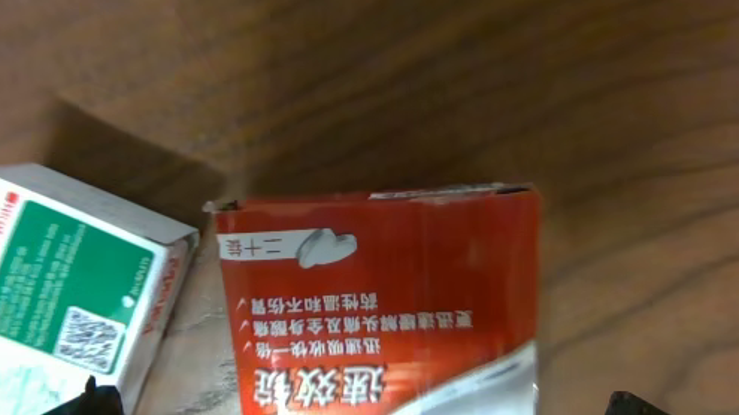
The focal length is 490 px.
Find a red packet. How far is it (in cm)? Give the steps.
Pixel: (381, 282)
Edge pixels: (235, 354), (535, 352)
Span in the image = √((535 − 235)² + (354 − 352)²) = 300 px
Actual span ≈ 6.6 cm
Distance from the camera = focal length × actual span / span in the image = 490 × 6.6 / 300 = 10.8 cm
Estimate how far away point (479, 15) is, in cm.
12.2
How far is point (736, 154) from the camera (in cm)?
12.4
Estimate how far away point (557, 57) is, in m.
0.12
